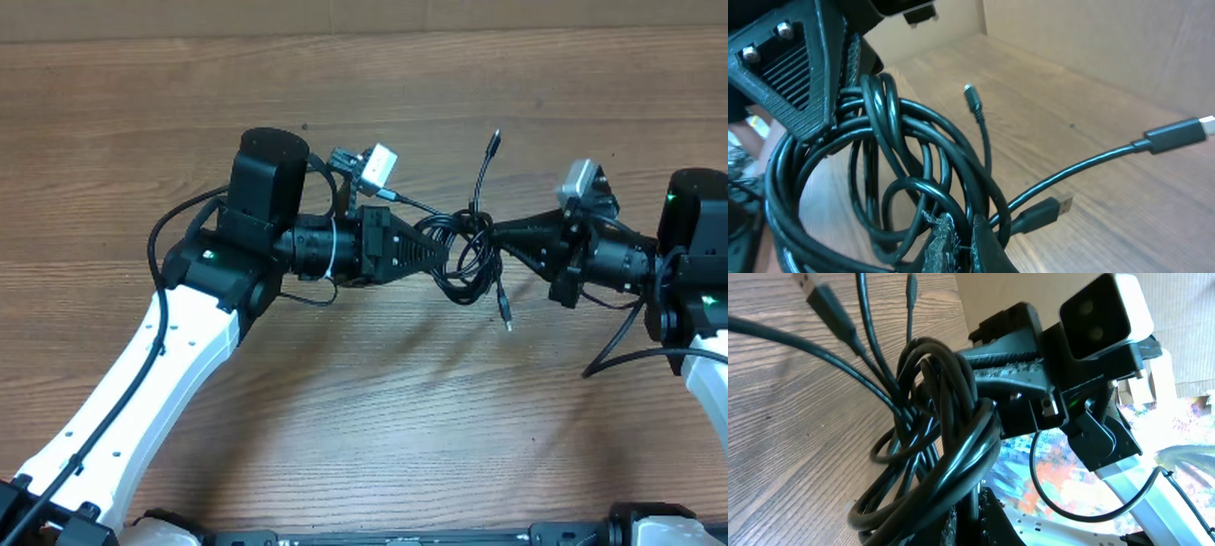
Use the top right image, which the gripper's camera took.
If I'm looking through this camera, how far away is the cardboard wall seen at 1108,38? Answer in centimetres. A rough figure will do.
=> Around 52 centimetres.
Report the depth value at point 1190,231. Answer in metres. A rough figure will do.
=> 0.29 metres from the camera.
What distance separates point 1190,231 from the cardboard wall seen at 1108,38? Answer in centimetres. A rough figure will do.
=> Roughly 40 centimetres in a straight line.
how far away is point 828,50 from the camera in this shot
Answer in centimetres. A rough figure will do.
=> Somewhere near 12 centimetres.
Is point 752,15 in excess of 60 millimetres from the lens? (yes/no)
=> Yes.
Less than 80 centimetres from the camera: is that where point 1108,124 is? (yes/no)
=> Yes.
